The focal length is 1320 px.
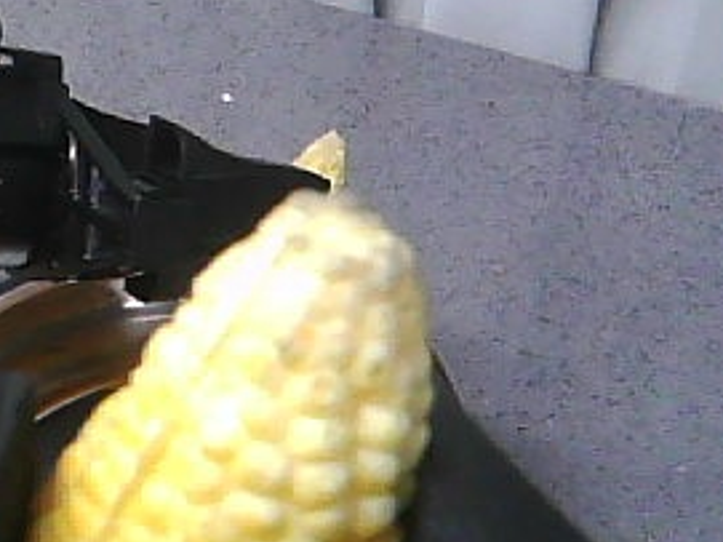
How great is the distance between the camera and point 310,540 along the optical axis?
0.089 meters

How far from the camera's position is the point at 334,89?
0.770 meters

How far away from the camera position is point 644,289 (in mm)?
683

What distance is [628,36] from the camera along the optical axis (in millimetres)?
755

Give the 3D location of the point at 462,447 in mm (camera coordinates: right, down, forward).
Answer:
(7, 13, 101)

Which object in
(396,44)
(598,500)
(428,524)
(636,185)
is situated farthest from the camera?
(396,44)

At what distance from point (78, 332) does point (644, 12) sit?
1.244 feet

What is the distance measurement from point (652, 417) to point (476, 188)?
0.519 feet

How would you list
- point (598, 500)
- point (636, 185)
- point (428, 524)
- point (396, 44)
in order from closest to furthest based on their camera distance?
point (428, 524), point (598, 500), point (636, 185), point (396, 44)

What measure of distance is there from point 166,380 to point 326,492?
1.5 centimetres

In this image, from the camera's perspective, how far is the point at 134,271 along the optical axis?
0.387 meters

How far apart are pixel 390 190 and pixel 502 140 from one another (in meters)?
0.075

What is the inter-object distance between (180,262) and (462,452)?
298 mm

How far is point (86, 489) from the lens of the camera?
0.305 ft

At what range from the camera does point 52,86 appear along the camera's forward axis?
1.308 feet

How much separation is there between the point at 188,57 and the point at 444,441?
0.705m

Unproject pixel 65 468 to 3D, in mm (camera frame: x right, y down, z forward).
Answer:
(-22, 15, 97)

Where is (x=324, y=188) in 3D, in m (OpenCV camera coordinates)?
(-0.012, -0.027, 0.439)

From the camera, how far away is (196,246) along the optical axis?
1.293ft

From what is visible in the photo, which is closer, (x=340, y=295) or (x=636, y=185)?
(x=340, y=295)

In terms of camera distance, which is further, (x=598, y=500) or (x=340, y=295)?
(x=598, y=500)

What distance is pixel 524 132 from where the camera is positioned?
2.469ft
